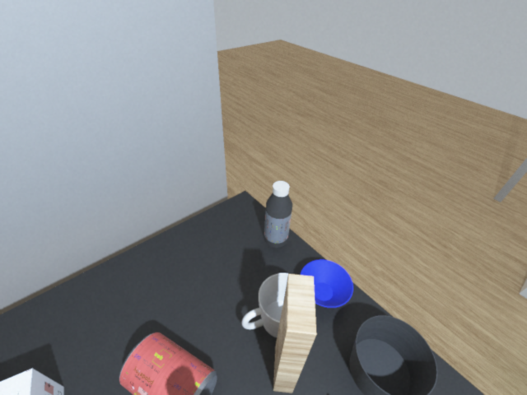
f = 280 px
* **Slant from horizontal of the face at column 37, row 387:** 90°
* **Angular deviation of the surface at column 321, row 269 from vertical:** 40°
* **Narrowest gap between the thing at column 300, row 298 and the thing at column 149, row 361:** 8.0 cm
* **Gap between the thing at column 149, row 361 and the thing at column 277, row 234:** 25.6 cm
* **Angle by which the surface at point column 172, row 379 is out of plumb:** 86°
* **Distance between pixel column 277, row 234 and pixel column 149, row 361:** 30.1 cm
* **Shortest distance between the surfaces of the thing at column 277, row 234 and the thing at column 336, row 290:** 7.9 cm
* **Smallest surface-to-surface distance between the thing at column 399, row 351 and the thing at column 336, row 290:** 4.9 cm
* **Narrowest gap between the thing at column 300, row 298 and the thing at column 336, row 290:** 7.0 cm
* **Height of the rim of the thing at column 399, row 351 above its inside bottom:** 6.5 cm
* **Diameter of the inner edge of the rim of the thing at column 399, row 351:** 10.3 cm
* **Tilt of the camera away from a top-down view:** 47°
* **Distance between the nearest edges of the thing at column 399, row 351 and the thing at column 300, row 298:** 7.9 cm
